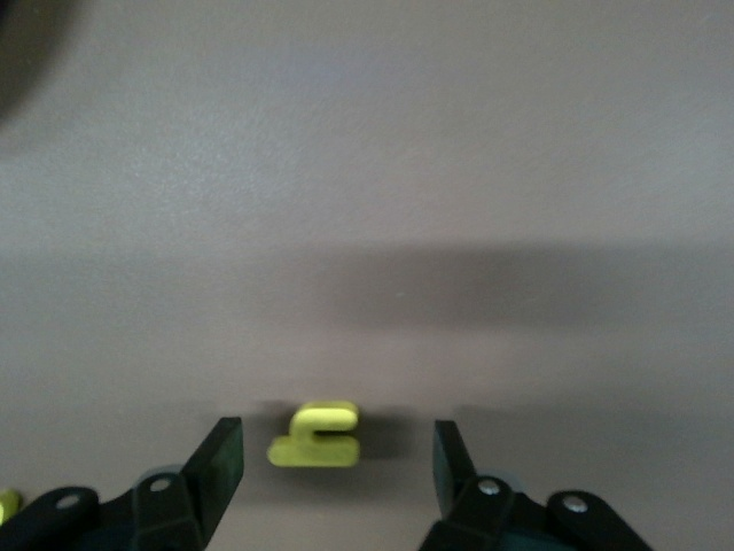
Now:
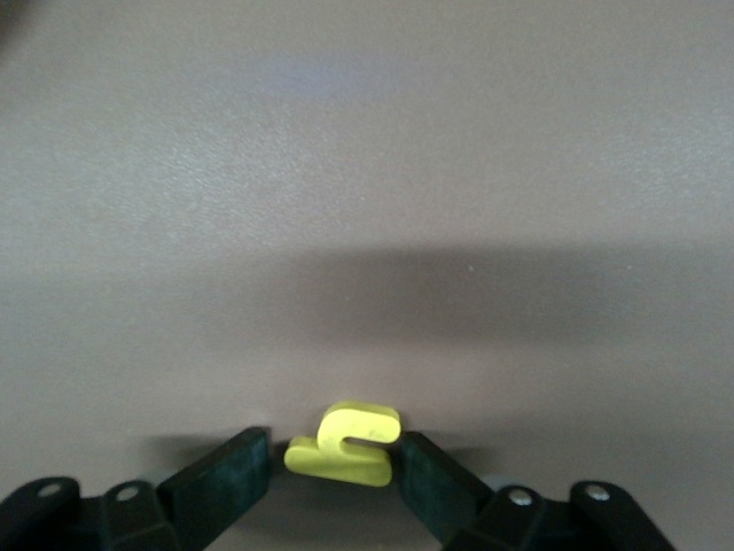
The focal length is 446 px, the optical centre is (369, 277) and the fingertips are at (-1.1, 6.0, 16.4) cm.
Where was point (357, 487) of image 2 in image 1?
[328, 467]
